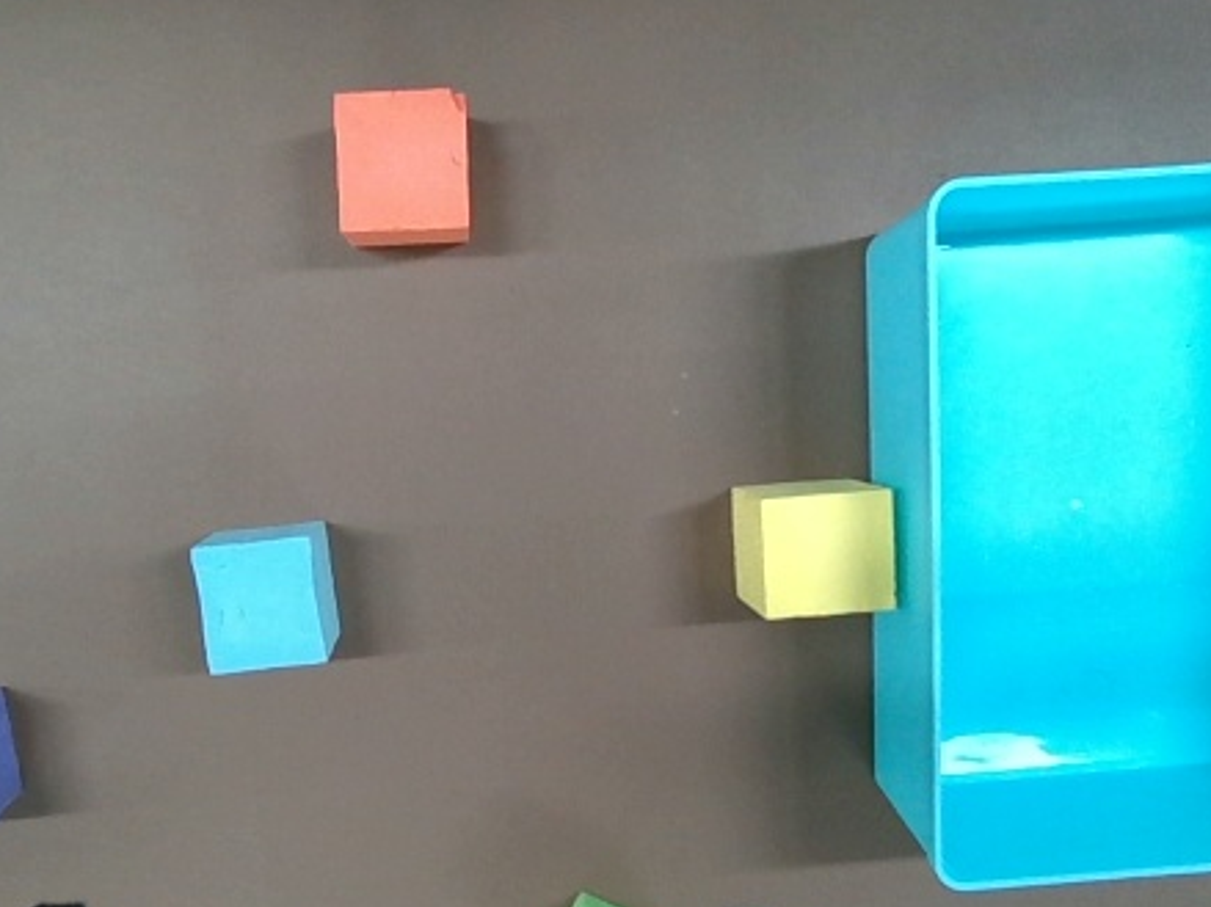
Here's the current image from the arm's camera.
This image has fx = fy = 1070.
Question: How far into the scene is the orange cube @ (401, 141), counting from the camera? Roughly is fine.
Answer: Approximately 48 centimeters.

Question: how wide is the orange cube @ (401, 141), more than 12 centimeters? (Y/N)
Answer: N.

